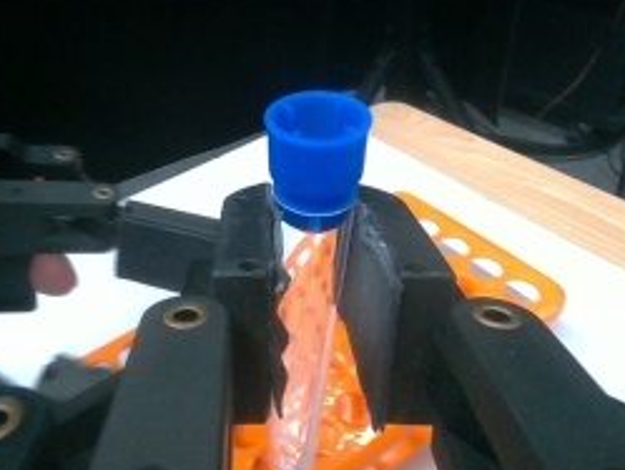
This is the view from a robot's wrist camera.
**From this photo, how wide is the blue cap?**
1.3 cm

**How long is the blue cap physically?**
2.0 cm

